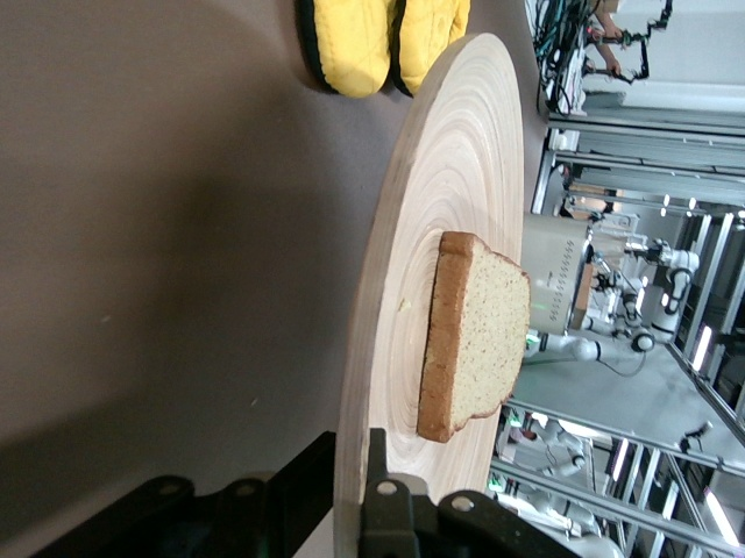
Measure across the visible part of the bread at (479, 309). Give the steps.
True size ≈ 9.3 cm
Opposite edges: (465, 426), (488, 247)
Apparent size = √((488 − 465)² + (426 − 247)²) = 180 px
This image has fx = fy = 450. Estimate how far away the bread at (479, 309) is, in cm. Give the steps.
Distance from the camera = focal length × true size ÷ apparent size = 450 × 9.3 ÷ 180 = 23.2 cm
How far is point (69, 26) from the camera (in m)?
0.127
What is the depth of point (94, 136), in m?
0.141
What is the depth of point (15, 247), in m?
0.127
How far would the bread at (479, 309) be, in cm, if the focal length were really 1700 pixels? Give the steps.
Distance from the camera = focal length × true size ÷ apparent size = 1700 × 9.3 ÷ 180 = 87.8 cm
